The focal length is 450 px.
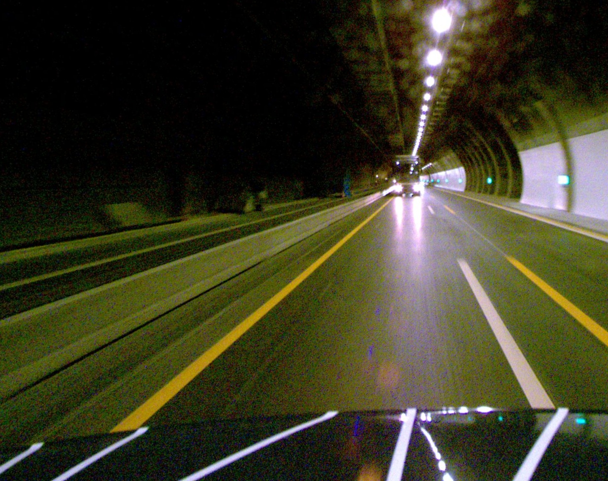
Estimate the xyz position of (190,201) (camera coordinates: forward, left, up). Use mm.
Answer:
(22462, 4859, 1884)

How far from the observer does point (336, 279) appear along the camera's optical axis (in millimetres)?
7858

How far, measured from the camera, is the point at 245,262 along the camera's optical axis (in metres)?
8.45

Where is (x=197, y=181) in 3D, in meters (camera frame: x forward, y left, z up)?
(23.27, 4.78, 2.96)

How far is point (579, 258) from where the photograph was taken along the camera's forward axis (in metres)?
8.02

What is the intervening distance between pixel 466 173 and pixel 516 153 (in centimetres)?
2419

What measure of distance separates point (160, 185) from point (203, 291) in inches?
558

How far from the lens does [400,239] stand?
1222cm

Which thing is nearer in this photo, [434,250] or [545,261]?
[545,261]

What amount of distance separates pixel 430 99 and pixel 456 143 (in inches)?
734

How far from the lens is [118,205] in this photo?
17650mm

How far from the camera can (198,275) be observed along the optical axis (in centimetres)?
684

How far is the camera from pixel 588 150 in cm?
1397

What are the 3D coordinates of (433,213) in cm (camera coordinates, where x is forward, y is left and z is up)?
(2027, -616, 121)

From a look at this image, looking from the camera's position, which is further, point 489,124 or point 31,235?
point 489,124

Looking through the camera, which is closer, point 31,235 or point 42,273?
point 42,273

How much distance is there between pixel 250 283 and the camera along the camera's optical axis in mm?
8060

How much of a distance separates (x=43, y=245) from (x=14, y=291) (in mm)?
4833

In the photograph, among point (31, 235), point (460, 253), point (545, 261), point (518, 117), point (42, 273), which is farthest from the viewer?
point (518, 117)

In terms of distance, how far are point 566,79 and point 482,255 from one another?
7868mm

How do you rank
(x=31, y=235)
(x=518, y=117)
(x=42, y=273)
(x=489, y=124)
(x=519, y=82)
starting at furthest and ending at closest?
(x=489, y=124) > (x=518, y=117) > (x=519, y=82) > (x=31, y=235) > (x=42, y=273)

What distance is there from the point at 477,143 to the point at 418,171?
10253 mm

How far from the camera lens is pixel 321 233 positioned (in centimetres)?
1454
